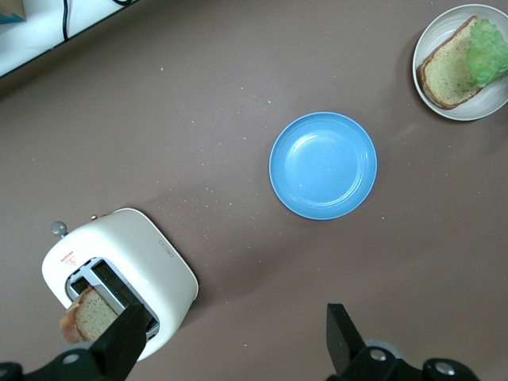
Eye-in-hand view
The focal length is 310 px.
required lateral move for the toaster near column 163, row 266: left
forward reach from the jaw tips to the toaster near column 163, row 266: 13.7 in
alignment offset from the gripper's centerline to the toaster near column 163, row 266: 5.8 in left, 3.6 in down
